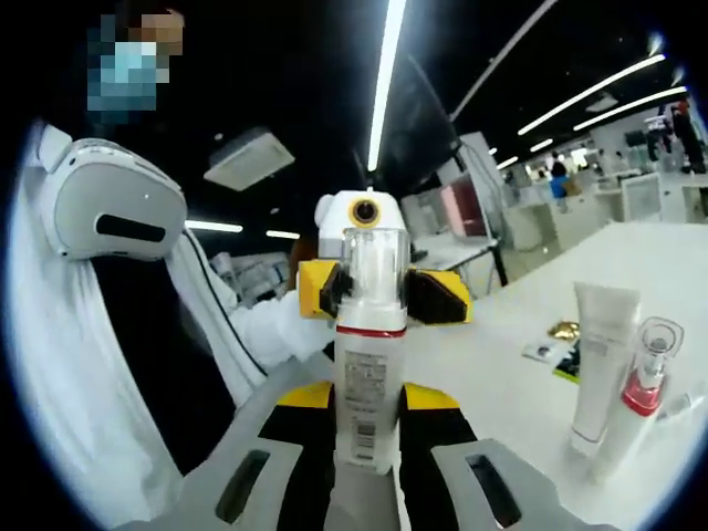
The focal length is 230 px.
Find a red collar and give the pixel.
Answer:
[642,387]

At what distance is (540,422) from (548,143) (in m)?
5.427

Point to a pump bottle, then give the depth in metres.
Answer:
(367, 376), 0.088 metres

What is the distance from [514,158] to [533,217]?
2.087m

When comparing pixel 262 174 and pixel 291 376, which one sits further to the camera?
pixel 262 174

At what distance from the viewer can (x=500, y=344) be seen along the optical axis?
39.2 cm

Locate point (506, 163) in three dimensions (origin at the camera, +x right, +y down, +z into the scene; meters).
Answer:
(3.009, -2.489, 4.061)

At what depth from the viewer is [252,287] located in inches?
172.90

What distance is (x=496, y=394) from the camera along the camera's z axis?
0.280 m

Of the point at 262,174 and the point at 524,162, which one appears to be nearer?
the point at 262,174

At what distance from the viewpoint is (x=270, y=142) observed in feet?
6.622

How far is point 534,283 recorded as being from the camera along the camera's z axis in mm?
551

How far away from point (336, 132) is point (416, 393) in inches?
127.16

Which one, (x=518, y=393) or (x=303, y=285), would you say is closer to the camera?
(x=303, y=285)

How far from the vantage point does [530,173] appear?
11.917 feet

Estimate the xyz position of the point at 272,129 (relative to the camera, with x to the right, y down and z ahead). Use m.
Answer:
(-1.077, -1.641, 2.085)

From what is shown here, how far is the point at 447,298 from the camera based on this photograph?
8.2 centimetres

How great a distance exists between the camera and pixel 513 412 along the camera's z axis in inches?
9.02

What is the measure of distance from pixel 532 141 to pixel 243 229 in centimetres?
638.7
